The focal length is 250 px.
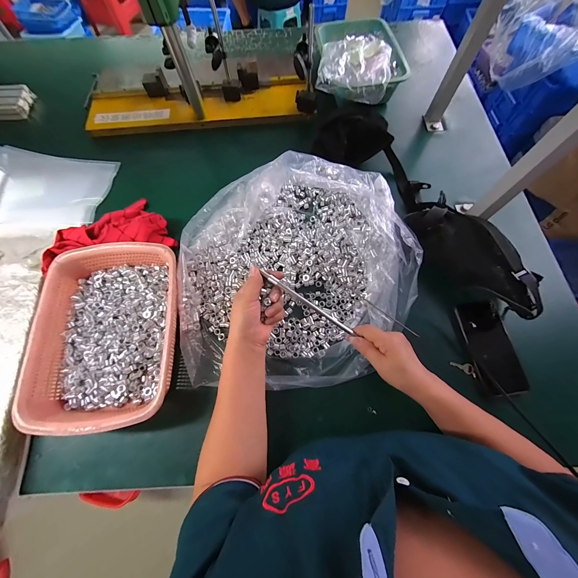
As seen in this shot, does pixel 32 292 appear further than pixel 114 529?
No

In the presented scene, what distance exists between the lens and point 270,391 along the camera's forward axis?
0.42 meters

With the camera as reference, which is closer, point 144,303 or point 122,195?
point 144,303

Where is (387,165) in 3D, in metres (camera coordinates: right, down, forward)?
(0.230, -0.289, 0.587)

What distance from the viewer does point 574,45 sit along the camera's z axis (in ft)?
2.79

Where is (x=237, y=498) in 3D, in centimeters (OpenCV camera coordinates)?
(-5.3, 21.7, 26.1)

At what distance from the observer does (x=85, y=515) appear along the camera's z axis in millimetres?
1075

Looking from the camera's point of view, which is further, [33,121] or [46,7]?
[46,7]

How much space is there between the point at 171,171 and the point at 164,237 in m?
0.23

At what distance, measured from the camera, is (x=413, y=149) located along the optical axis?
0.65 meters

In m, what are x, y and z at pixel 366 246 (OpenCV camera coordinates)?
(0.148, -0.082, 0.482)

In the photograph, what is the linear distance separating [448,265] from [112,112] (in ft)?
2.89

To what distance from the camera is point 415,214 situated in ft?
1.56

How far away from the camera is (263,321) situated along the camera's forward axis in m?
0.41

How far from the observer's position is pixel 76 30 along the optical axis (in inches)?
65.76

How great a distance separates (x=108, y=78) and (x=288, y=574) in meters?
1.09

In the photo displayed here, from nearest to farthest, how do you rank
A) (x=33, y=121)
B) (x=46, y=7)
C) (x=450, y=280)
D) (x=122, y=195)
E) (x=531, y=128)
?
(x=450, y=280)
(x=122, y=195)
(x=33, y=121)
(x=531, y=128)
(x=46, y=7)

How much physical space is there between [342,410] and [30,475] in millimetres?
502

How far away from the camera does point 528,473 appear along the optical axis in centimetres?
25.0

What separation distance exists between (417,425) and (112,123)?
3.113 ft

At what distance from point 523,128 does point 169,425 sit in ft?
5.60

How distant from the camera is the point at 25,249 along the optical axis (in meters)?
0.54

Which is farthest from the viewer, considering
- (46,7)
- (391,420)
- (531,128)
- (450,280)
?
(46,7)
